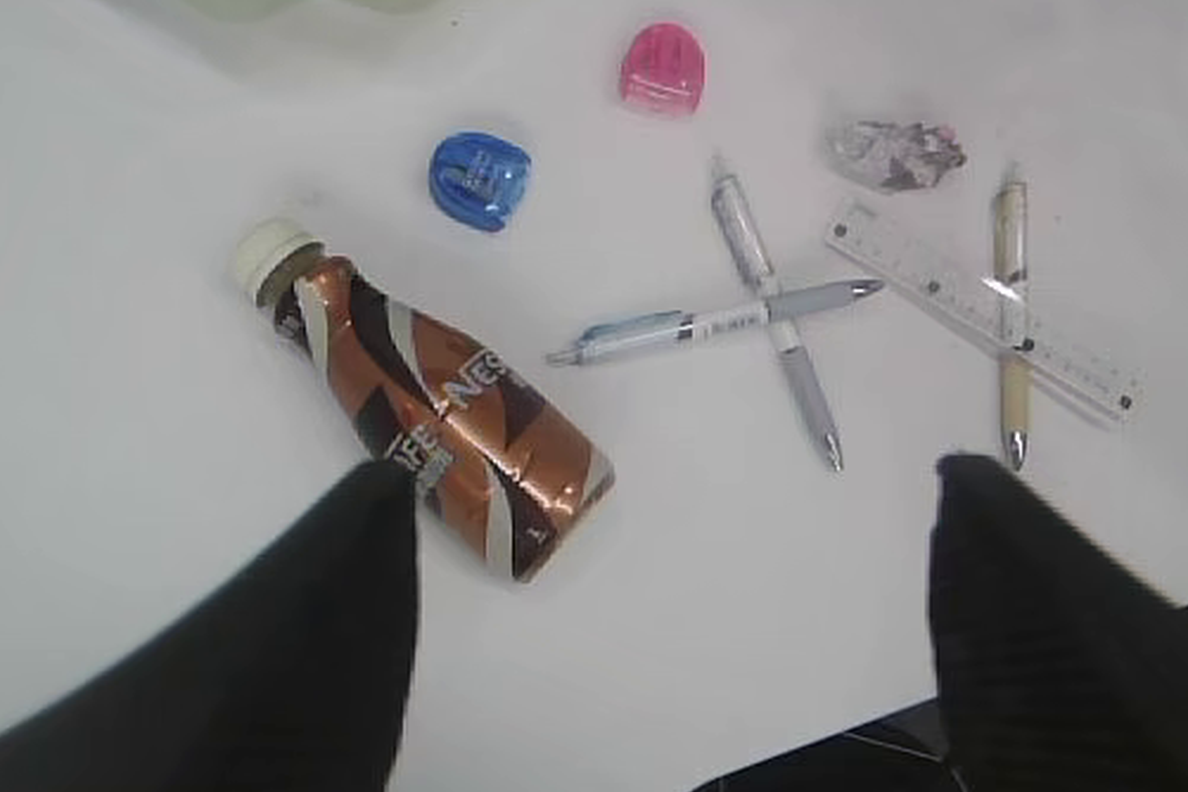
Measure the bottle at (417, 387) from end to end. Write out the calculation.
Real span ~ 16.3 cm
Opposite edges: (255, 231), (568, 532)
Apparent span = sqrt((568 - 255)**2 + (532 - 231)**2) = 434 px
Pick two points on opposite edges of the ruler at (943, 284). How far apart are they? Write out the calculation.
Real span ~ 16.5 cm
Opposite edges: (836, 215), (1133, 407)
Apparent span = sqrt((1133 - 836)**2 + (407 - 215)**2) = 354 px
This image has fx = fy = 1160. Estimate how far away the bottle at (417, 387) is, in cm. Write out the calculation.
Depth = focal length * real span / apparent span = 1160 * 16.3 / 434 = 43.6 cm
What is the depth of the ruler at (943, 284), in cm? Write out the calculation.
Depth = focal length * real span / apparent span = 1160 * 16.5 / 354 = 54.1 cm
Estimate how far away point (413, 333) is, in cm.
43.0
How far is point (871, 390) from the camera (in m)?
0.52
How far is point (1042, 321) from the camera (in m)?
0.55
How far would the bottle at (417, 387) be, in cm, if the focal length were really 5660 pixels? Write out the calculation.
Depth = focal length * real span / apparent span = 5660 * 16.3 / 434 = 212.6 cm
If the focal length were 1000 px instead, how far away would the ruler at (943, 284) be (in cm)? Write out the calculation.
Depth = focal length * real span / apparent span = 1000 * 16.5 / 354 = 46.6 cm
